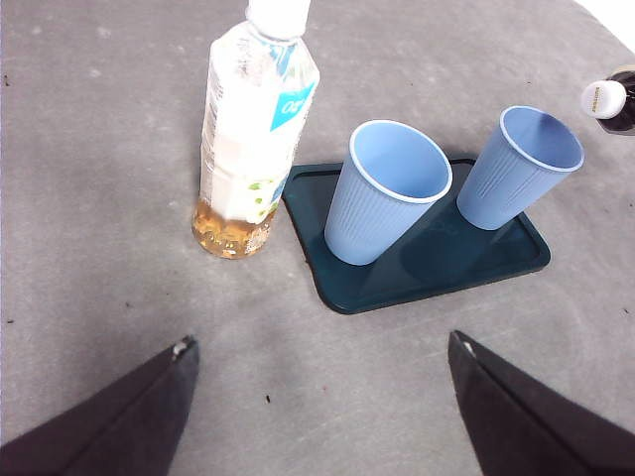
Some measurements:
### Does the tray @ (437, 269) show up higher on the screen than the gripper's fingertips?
Yes.

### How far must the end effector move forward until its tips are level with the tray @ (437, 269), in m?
Still 0.284 metres.

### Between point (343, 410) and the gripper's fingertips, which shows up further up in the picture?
The gripper's fingertips are further up in the picture.

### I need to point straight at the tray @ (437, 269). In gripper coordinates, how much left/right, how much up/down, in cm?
You'd move 10.5 centimetres right and 10.5 centimetres down.

